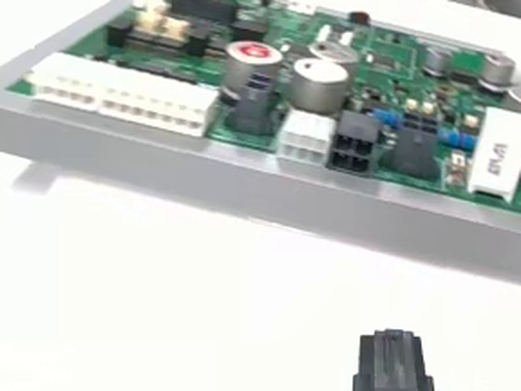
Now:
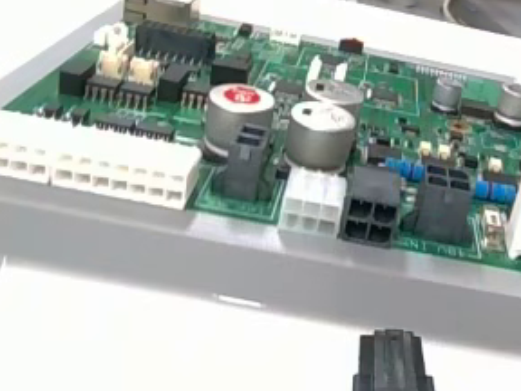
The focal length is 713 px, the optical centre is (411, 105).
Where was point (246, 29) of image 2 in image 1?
[267, 0]
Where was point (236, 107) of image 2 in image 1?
[248, 59]
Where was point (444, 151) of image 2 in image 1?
[427, 107]
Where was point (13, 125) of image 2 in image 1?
[69, 65]
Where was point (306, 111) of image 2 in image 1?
[307, 65]
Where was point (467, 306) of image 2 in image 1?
[427, 226]
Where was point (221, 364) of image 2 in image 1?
[228, 267]
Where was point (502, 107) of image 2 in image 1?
[484, 74]
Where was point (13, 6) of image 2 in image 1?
out of view
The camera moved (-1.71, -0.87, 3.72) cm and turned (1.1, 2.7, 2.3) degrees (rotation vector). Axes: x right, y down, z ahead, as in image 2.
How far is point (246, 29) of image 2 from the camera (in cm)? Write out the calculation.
In image 1: (267, 0)
Lens distortion: small
With the camera's turn undone = (267, 0) rotated by (-1.1, -2.7, -2.3) degrees = (228, 19)
Disparity in x = 228 − 246 = -18 px
Pixels from centre = 228 − 411 = -183 px
Depth = (focal length × move right − pixels from centre × move ahead) / disparity = (713 × (-1.71) − (-183) × 3.72) / (-18) = (-1219.23 − (-680.76)) / (-18) = -538.47 / (-18) = 29.9 cm
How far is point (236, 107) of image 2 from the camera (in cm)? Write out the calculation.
In image 1: (248, 59)
Lens distortion: small
With the camera's turn undone = (248, 59) rotated by (-1.1, -2.7, -2.3) degrees = (211, 80)
Disparity in y = 80 − 107 = -27 px
Pixels from centre = 80 − 105 = -25 px
Depth = (focal length × move down − pixels from centre × move ahead) / disparity = (713 × (-0.87) − (-25) × 3.72) / (-27) = (-620.31 − (-93)) / (-27) = -527.31 / (-27) = 19.5 cm
